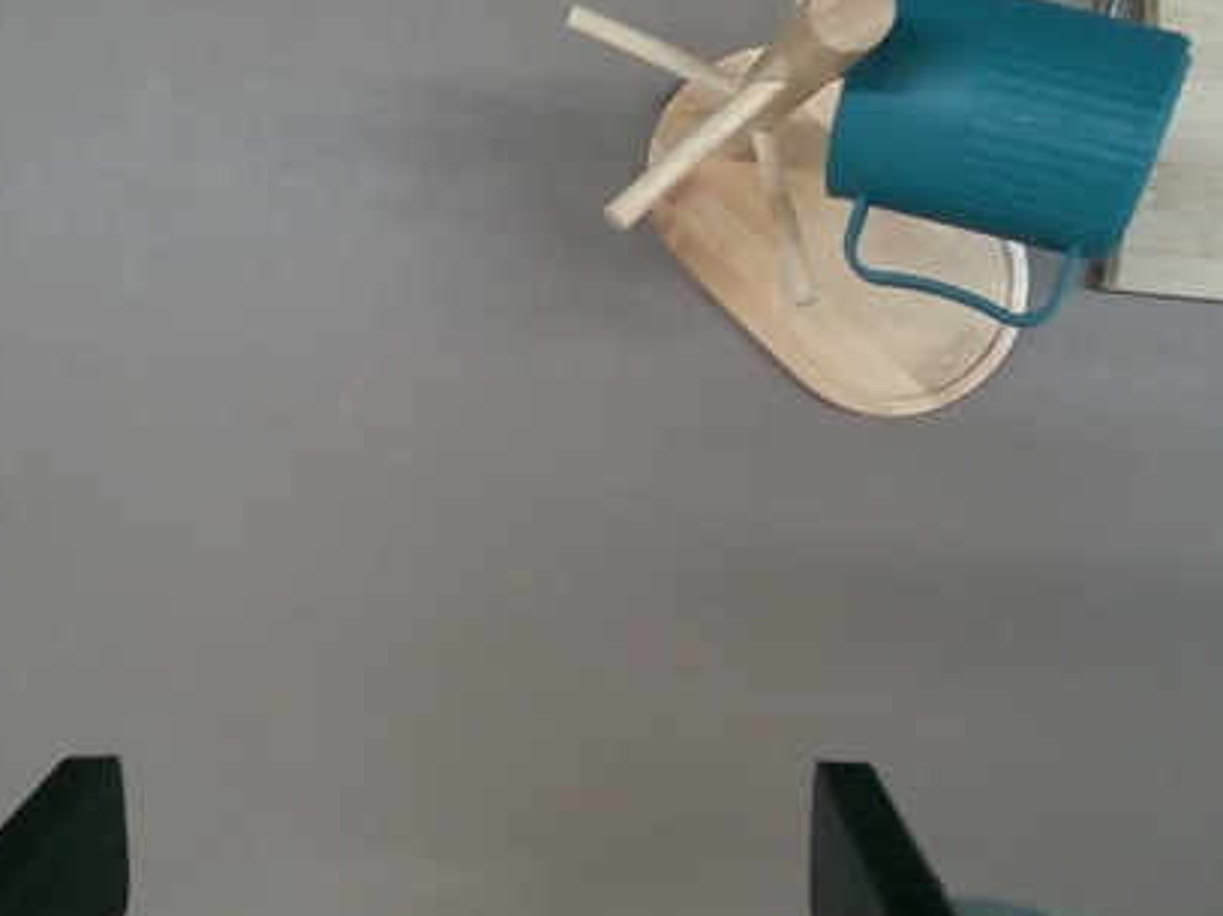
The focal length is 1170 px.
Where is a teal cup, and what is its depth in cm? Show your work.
Location: (1008, 115)
Opposite edges: (842, 101), (1140, 194)
Apparent span = √((1140 − 842)² + (194 − 101)²) = 312 px
Actual span ≈ 9.6 cm
Distance = focal length × actual span / apparent span = 1170 × 9.6 / 312 = 36.0 cm
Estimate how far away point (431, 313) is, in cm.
62.7
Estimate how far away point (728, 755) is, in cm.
64.3
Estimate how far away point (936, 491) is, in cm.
62.6
